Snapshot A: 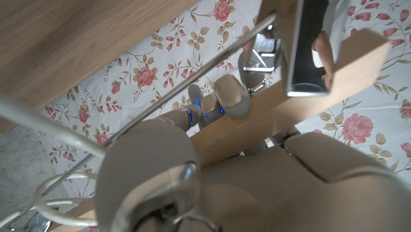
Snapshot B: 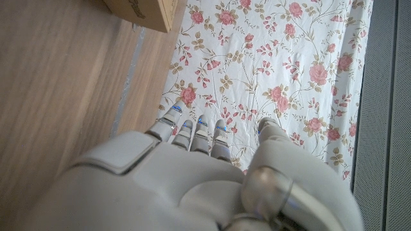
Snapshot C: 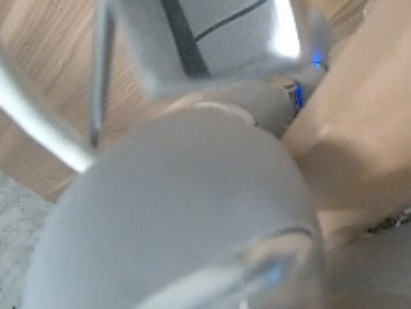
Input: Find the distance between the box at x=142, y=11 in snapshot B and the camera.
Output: 0.141 m
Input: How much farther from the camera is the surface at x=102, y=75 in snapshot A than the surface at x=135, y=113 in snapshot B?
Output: 0.185 m
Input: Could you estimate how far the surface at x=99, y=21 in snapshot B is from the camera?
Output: 0.146 m
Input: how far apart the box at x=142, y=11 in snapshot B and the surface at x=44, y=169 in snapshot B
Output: 0.162 m
